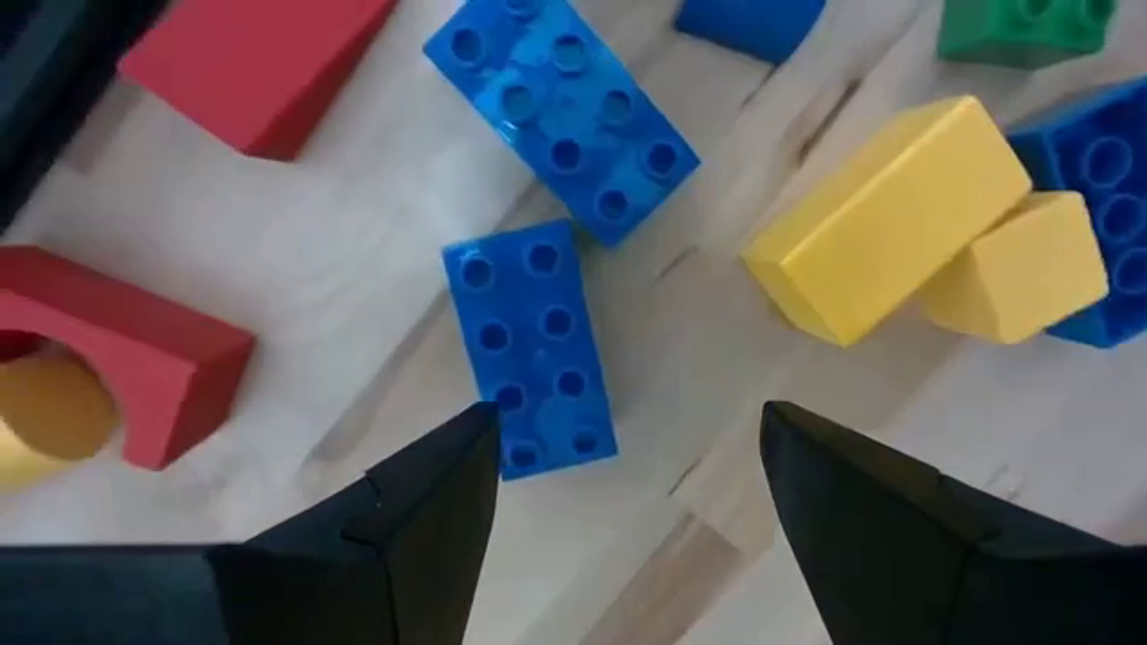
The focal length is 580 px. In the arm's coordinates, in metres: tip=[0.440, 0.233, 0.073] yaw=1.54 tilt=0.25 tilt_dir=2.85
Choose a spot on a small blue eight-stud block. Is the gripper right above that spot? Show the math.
Small blue eight-stud block: pixel (534, 344)
Going straight down, the gripper lands at: (608, 383)
Error right in the picture: about -0.018 m
Error up in the picture: about 0.010 m
Picture right, in the arm's axes = (cos(yaw), sin(yaw)) = (cos(1.54), sin(1.54)) = (0.031, 1.000)
Picture up, in the arm's axes = (-sin(yaw), cos(yaw)) = (-1.000, 0.031)
Move = error right * picture right + error up * picture up = -0.018 * (0.031, 1.000) + 0.010 * (-1.000, 0.031) = (-0.011, -0.018) m
Target = tip + move = (0.440, 0.233) + (-0.011, -0.018) = (0.429, 0.215) m
Distance to move = sqrt((-0.011)^2 + (-0.018)^2) = 0.021 m
Lined up (within 0.02 m)? 0.021 >= 0.02, so no
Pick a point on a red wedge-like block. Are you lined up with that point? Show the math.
Red wedge-like block: pixel (260, 65)
Going straight down, the gripper lands at: (608, 383)
Error right in the picture: about -0.078 m
Error up in the picture: about 0.076 m
Picture right, in the arm's axes = (cos(yaw), sin(yaw)) = (cos(1.54), sin(1.54)) = (0.031, 1.000)
Picture up, in the arm's axes = (-sin(yaw), cos(yaw)) = (-1.000, 0.031)
Move = error right * picture right + error up * picture up = -0.078 * (0.031, 1.000) + 0.076 * (-1.000, 0.031) = (-0.078, -0.076) m
Target = tip + move = (0.440, 0.233) + (-0.078, -0.076) = (0.362, 0.157) m
Distance to move = sqrt((-0.078)^2 + (-0.076)^2) = 0.109 m
Lined up (within 0.02 m)? 0.109 >= 0.02, so no
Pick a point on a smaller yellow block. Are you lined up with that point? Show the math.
Smaller yellow block: pixel (1038, 266)
Going straight down, the gripper lands at: (608, 383)
Error right in the picture: about 0.109 m
Error up in the picture: about 0.030 m
Picture right, in the arm's axes = (cos(yaw), sin(yaw)) = (cos(1.54), sin(1.54)) = (0.031, 1.000)
Picture up, in the arm's axes = (-sin(yaw), cos(yaw)) = (-1.000, 0.031)
Move = error right * picture right + error up * picture up = 0.109 * (0.031, 1.000) + 0.030 * (-1.000, 0.031) = (-0.027, 0.110) m
Target = tip + move = (0.440, 0.233) + (-0.027, 0.110) = (0.413, 0.343) m
Distance to move = sqrt((-0.027)^2 + 0.110^2) = 0.113 m
Lined up (within 0.02 m)? 0.113 >= 0.02, so no
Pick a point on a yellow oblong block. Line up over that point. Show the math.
Yellow oblong block: pixel (889, 214)
Going straight down, the gripper lands at: (608, 383)
Error right in the picture: about 0.067 m
Error up in the picture: about 0.042 m
Picture right, in the arm's axes = (cos(yaw), sin(yaw)) = (cos(1.54), sin(1.54)) = (0.031, 1.000)
Picture up, in the arm's axes = (-sin(yaw), cos(yaw)) = (-1.000, 0.031)
Move = error right * picture right + error up * picture up = 0.067 * (0.031, 1.000) + 0.042 * (-1.000, 0.031) = (-0.040, 0.068) m
Target = tip + move = (0.440, 0.233) + (-0.040, 0.068) = (0.400, 0.301) m
Distance to move = sqrt((-0.040)^2 + 0.068^2) = 0.079 m
Lined up before the move (within 0.02 m)? 0.079 >= 0.02, so no
